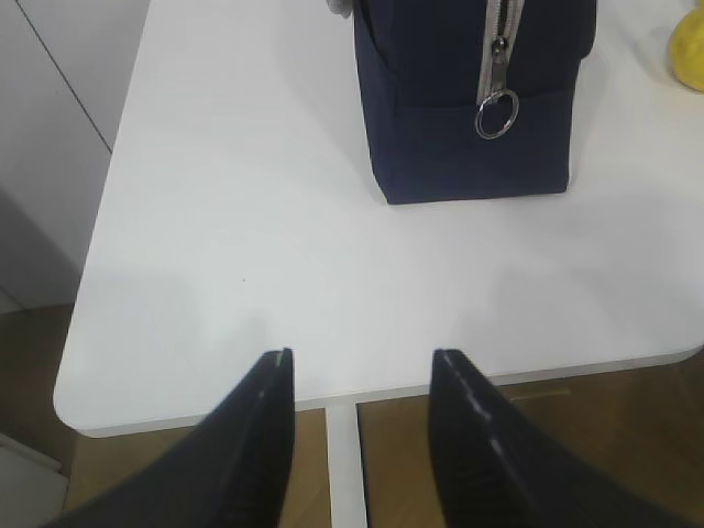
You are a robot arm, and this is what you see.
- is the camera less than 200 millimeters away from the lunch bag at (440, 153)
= no
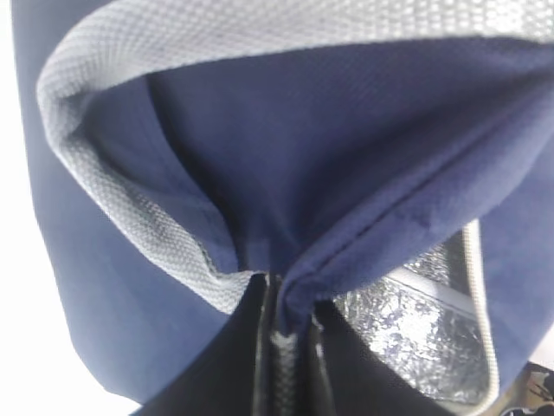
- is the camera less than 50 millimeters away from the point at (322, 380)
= no
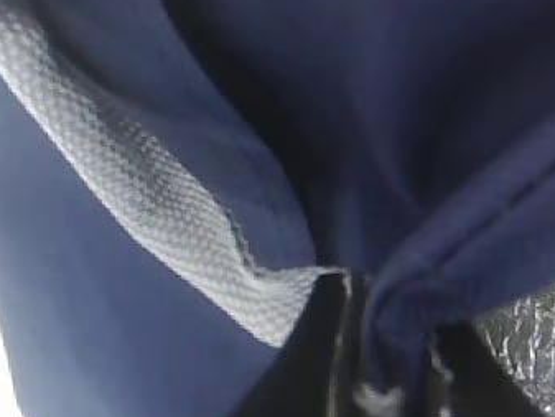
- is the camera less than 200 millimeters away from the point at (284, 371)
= yes
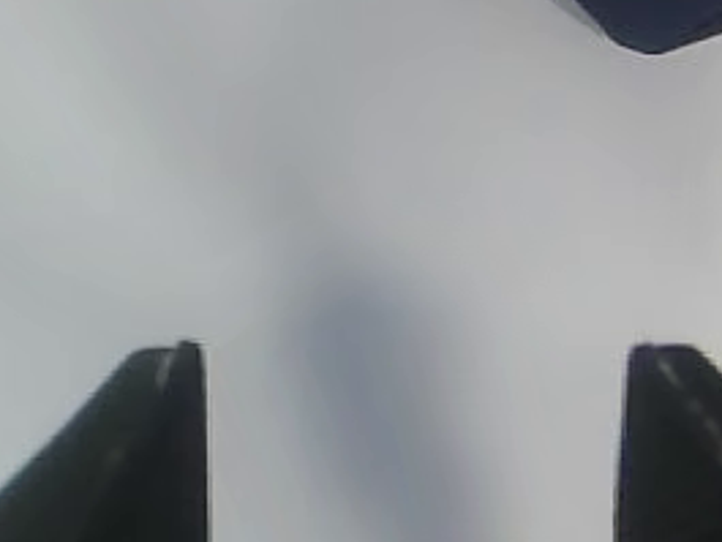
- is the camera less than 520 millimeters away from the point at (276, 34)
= yes
